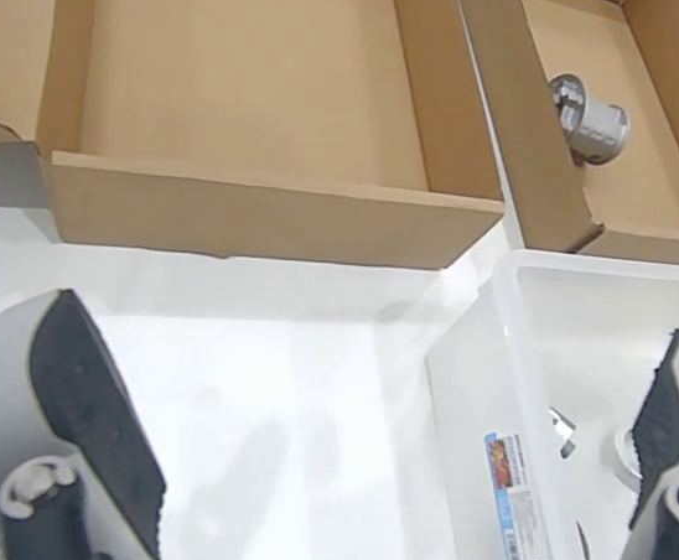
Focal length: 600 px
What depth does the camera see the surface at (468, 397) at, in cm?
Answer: 27.9 cm.
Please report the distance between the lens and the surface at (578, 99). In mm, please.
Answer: 392 mm.
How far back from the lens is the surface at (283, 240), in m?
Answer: 0.301 m.
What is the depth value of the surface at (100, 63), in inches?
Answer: 13.3 in.
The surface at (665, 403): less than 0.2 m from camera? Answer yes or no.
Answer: Yes.
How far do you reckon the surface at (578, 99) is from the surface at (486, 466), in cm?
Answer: 25.9 cm.
